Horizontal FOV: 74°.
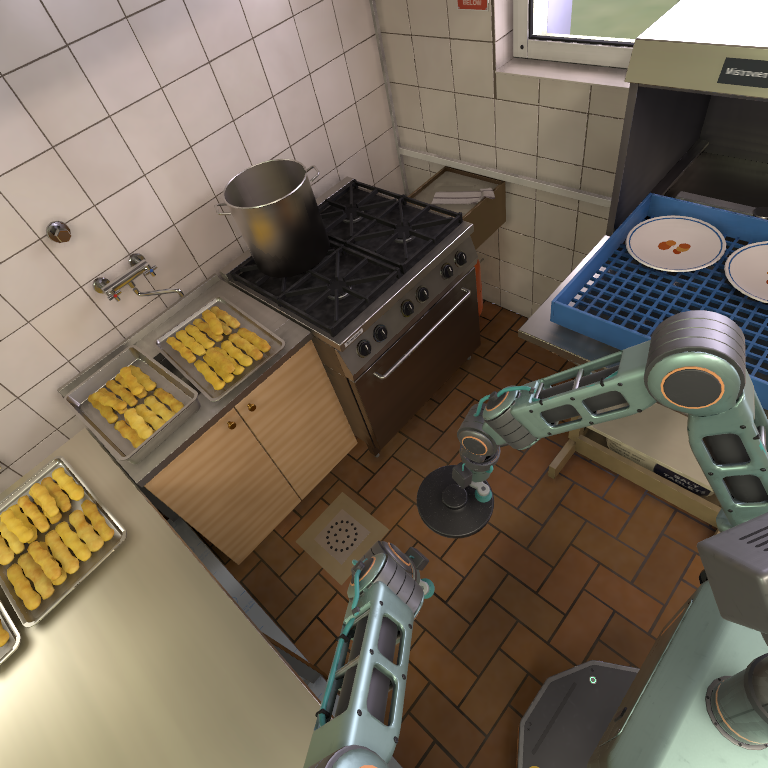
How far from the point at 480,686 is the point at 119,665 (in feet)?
3.848

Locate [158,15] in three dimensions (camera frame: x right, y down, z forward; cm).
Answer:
(-70.3, -114.9, 158.9)

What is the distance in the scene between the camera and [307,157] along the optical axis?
87.31 inches

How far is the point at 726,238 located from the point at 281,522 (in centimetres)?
196.8

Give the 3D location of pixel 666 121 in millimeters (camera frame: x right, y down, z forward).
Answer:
(733, -681, 1321)

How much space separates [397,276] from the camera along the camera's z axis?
189.2 centimetres

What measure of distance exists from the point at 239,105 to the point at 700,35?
1512 millimetres

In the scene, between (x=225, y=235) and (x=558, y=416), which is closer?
(x=558, y=416)

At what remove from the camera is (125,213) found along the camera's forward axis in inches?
69.78

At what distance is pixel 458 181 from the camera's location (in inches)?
93.52

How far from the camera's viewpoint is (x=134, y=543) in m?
1.459

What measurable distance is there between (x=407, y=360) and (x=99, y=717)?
1487 mm

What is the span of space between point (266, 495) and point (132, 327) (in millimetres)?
841

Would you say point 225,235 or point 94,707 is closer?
point 94,707

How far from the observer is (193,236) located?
1993 mm

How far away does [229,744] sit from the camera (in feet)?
3.610

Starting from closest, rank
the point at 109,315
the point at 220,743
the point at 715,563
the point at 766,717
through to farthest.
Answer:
the point at 715,563 → the point at 766,717 → the point at 220,743 → the point at 109,315

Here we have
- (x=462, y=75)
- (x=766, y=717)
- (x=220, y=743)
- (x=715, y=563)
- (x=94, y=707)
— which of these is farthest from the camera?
(x=462, y=75)

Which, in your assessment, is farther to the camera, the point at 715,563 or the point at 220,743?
the point at 220,743

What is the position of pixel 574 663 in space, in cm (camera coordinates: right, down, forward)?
(65.9, 96.6, 176.1)

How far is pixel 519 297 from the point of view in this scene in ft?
8.982

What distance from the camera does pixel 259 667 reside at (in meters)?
1.185

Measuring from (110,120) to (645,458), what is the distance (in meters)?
2.234
